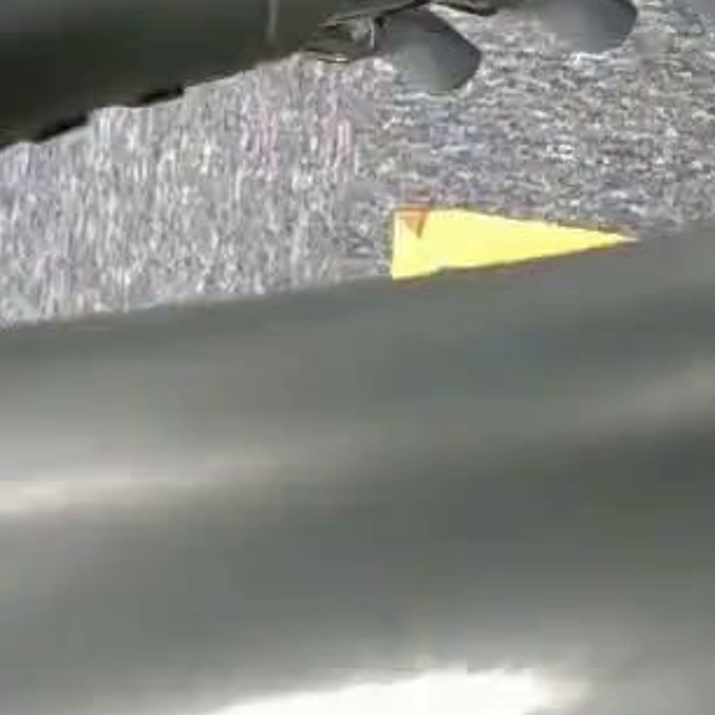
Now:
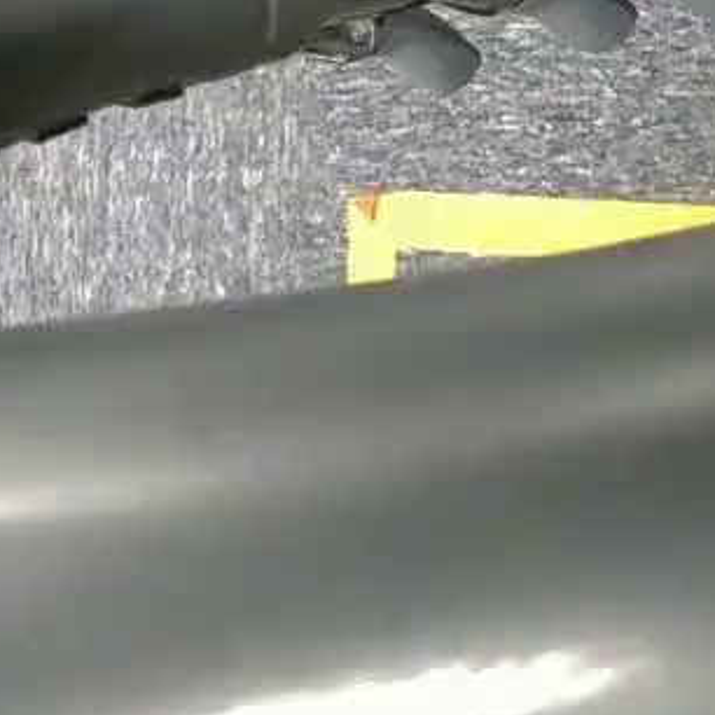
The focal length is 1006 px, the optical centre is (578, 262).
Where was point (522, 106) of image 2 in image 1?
[581, 137]
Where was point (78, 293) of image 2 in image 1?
[117, 276]
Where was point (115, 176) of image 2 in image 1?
[165, 164]
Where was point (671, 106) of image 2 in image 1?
out of view
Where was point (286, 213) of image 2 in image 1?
[332, 219]
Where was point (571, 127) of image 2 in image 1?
[628, 163]
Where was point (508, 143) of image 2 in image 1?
[563, 173]
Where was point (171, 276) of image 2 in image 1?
[212, 270]
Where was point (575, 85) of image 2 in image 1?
[637, 121]
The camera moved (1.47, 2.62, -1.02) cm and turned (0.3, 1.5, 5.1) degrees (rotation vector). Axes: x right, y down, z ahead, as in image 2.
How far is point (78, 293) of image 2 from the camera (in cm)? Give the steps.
Same point in image 1: (117, 276)
Lens distortion: small
With the camera's turn undone = (117, 276) rotated by (-0.3, -1.5, -5.1) degrees = (88, 324)
Shift in y = 324 - 293 = 31 px
Pixels from centre = 324 - 262 = 62 px
Depth = (focal length × move down - pixels from centre × move ahead) / shift = (1006 × 2.62 - 62 × (-1.02)) / 31 = (2635.72 - (-63.24)) / 31 = 2698.96 / 31 = 87.1 cm
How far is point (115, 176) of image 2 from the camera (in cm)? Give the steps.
Same point in image 1: (165, 164)
Lens distortion: small
With the camera's turn undone = (165, 164) rotated by (-0.3, -1.5, -5.1) degrees = (127, 207)
Shift in y = 207 - 176 = 31 px
Pixels from centre = 207 - 262 = -55 px
Depth = (focal length × move down - pixels from centre × move ahead) / shift = (1006 × 2.62 - (-55) × (-1.02)) / 31 = (2635.72 - 56.1) / 31 = 2579.62 / 31 = 83.2 cm
